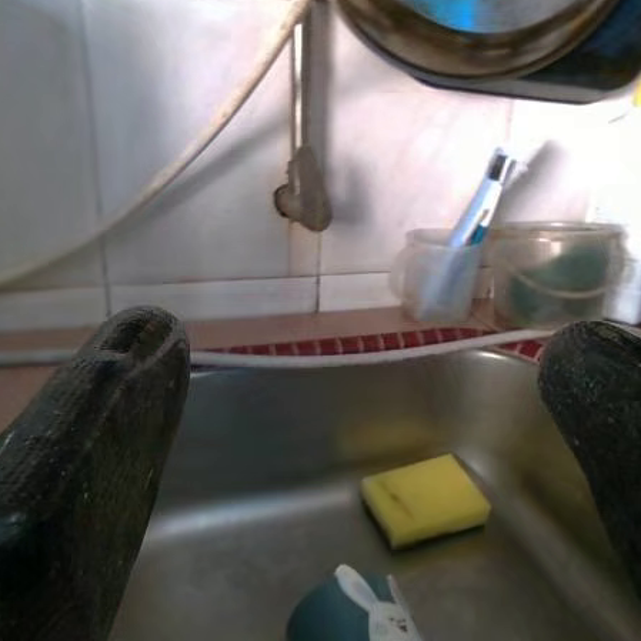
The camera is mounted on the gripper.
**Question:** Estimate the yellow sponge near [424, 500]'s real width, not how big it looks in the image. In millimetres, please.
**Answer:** Close to 67 millimetres.

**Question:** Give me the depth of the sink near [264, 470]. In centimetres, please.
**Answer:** 49.4 centimetres or so.

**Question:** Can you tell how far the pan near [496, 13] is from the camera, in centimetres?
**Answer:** Maybe 44.1 centimetres.

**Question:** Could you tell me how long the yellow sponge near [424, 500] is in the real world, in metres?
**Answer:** Roughly 0.100 metres.

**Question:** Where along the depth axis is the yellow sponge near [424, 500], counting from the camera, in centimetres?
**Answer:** 50.3 centimetres, roughly.

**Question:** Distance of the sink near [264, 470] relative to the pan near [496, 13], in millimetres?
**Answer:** ~415 millimetres

